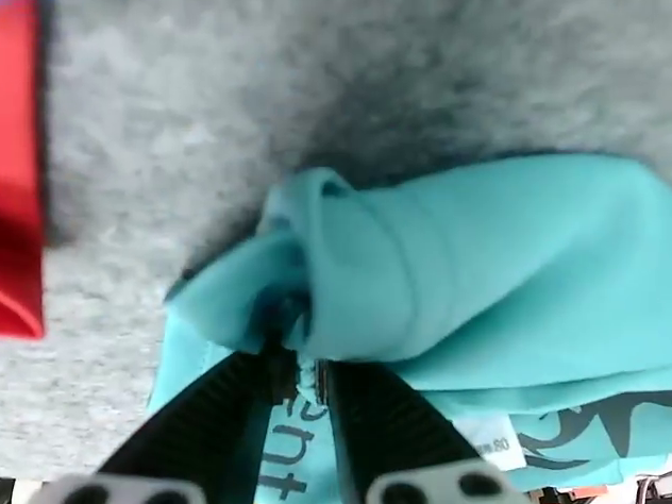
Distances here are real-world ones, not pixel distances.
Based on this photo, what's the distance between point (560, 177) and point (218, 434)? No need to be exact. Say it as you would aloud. Seventy-three millimetres
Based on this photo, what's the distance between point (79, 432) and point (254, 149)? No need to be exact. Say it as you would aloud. One hundred sixty-three millimetres
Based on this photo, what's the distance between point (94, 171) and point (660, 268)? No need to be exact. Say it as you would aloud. One hundred millimetres
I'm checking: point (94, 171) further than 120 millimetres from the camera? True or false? False
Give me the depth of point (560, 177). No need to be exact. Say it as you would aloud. Seventy-seven millimetres
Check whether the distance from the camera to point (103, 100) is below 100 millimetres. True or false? True
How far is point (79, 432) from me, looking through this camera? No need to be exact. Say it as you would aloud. One hundred eighty-four millimetres
